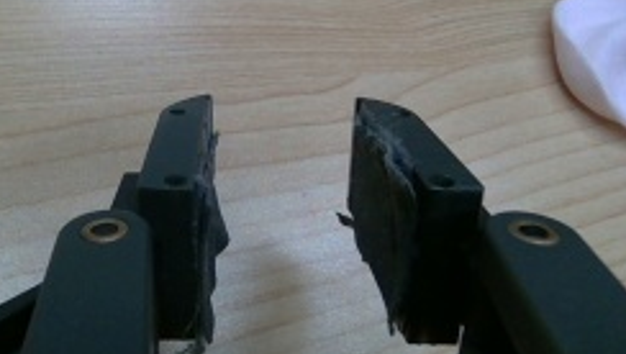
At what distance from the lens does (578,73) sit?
188mm

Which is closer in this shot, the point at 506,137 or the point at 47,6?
the point at 47,6

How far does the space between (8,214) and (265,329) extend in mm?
54

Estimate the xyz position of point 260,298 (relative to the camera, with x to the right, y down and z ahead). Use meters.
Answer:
(-0.011, 0.024, 0.111)

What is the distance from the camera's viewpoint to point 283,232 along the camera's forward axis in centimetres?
12.1

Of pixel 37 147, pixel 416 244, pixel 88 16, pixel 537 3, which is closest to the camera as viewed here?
pixel 416 244

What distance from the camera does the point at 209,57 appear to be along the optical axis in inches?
5.47

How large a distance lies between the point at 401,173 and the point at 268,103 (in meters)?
0.062

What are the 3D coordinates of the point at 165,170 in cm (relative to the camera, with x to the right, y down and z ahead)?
(-2.0, -0.1, 7.5)

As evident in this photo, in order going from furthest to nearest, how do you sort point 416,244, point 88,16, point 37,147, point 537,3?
point 537,3 > point 88,16 > point 37,147 > point 416,244

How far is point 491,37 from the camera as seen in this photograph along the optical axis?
0.625ft

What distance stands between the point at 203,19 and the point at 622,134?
5.25 inches

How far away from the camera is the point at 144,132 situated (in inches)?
4.73

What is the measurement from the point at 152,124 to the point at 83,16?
3.6 centimetres

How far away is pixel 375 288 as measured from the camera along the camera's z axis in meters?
0.123

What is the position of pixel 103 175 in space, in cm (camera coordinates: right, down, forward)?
(-4.3, 0.0, 11.1)

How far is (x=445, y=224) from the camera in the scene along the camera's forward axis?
7.8cm

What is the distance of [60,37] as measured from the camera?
0.124 metres

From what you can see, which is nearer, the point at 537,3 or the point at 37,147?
the point at 37,147

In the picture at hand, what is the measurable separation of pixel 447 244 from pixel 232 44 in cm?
8.7

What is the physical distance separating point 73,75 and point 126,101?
0.046ft

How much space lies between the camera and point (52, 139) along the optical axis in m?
0.110

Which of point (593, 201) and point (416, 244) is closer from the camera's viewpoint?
point (416, 244)
